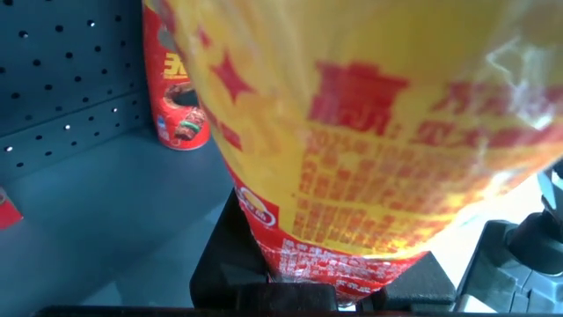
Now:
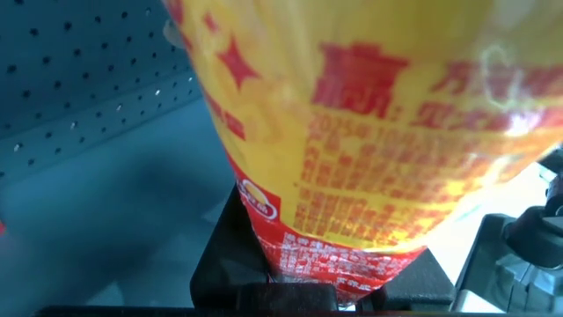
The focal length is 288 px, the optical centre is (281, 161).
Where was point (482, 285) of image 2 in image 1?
[483, 291]
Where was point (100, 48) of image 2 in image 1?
[93, 52]
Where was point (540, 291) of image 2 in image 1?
[541, 297]
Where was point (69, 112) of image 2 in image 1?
[60, 114]
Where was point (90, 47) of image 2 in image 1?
[82, 50]
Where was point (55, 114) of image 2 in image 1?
[47, 117]
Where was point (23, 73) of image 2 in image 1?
[13, 75]
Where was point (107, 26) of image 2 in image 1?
[100, 30]
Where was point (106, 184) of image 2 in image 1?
[98, 189]
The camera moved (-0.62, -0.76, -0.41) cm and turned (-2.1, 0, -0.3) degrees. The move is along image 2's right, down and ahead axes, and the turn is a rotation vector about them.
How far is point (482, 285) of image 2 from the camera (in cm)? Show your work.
Same point in image 1: (483, 291)
Lens distortion: small
Corrected for the turn = (483, 291) rotated by (2.1, 0, 0.3) degrees = (479, 280)
Disparity in y = 280 - 285 = -5 px, too small to triangulate
Estimated depth ≈ 39.1 cm
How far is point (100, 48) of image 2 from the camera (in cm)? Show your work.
Same point in image 1: (93, 52)
Lens distortion: small
Corrected for the turn = (93, 52) rotated by (2.1, 0, 0.3) degrees = (91, 39)
Disparity in x = 91 - 100 = -9 px, too small to triangulate
Estimated depth ≈ 27.2 cm
